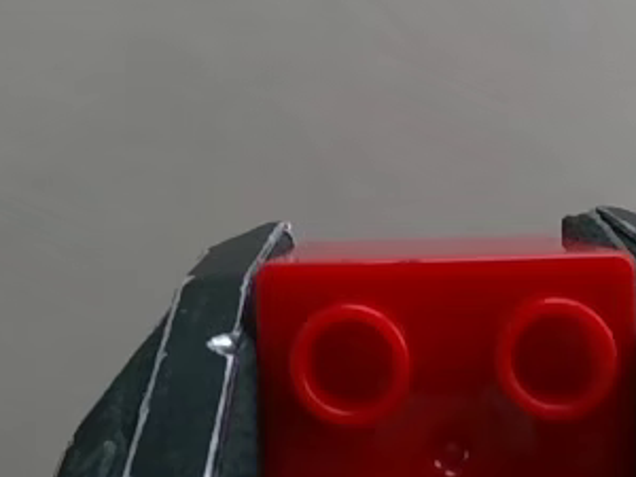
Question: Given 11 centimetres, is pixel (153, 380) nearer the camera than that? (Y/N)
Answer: Y

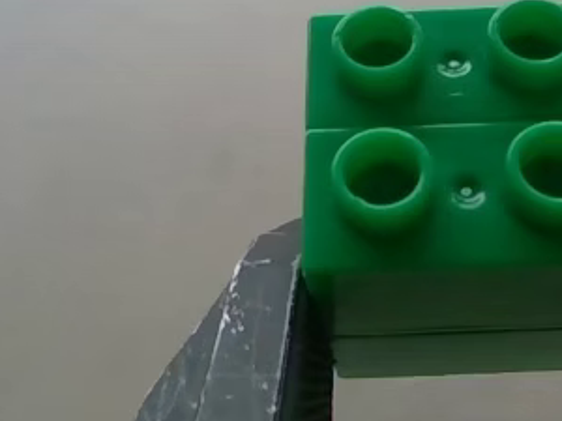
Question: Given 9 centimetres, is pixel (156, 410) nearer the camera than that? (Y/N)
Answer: Y

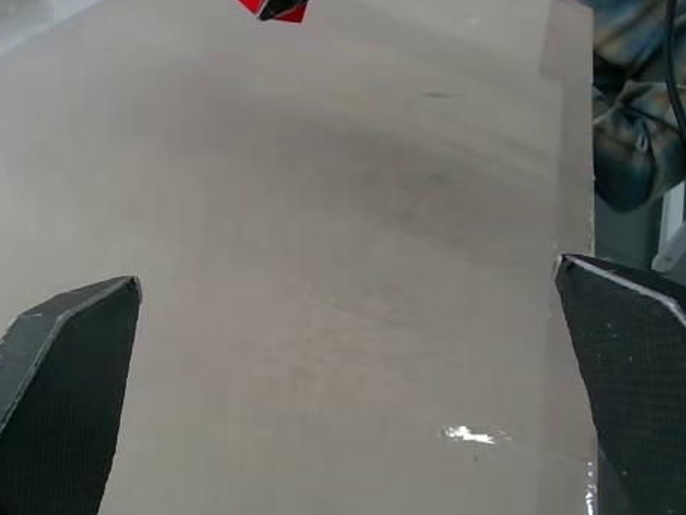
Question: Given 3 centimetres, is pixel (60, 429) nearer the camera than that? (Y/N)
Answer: N

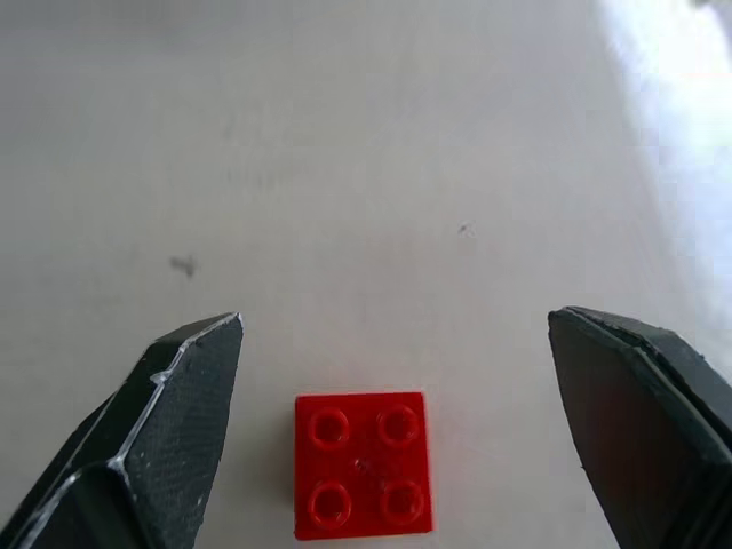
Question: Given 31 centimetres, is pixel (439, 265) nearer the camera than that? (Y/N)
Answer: Y

